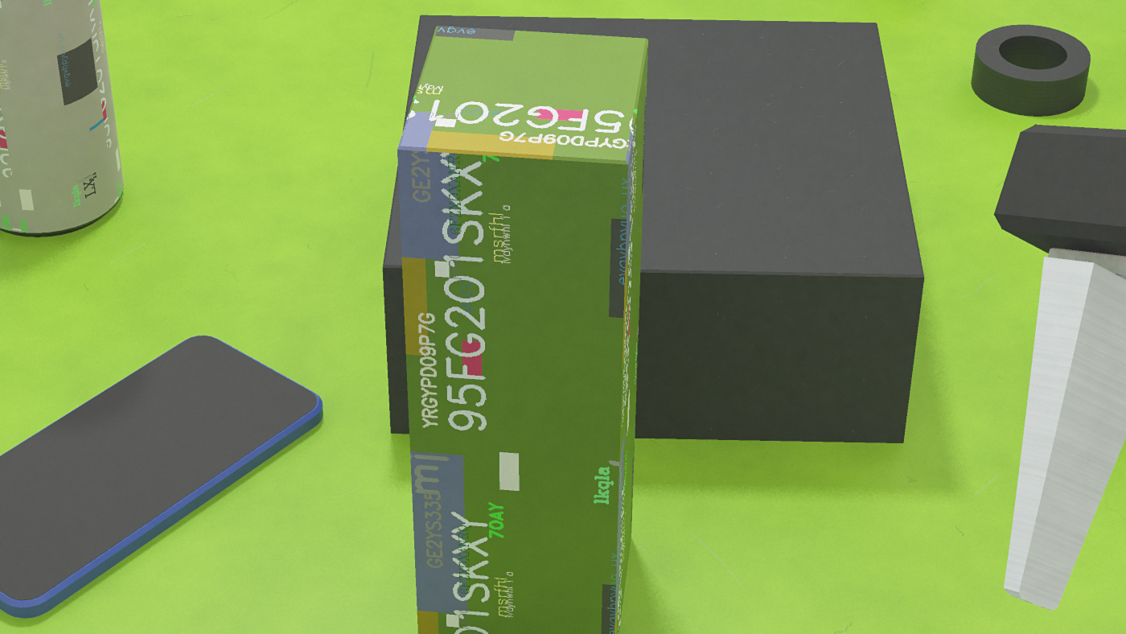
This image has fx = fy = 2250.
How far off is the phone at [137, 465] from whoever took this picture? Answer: Roughly 834 millimeters
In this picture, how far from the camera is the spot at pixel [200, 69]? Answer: Roughly 1083 millimeters
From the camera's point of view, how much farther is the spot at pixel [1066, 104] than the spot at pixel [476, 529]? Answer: Roughly 329 millimeters
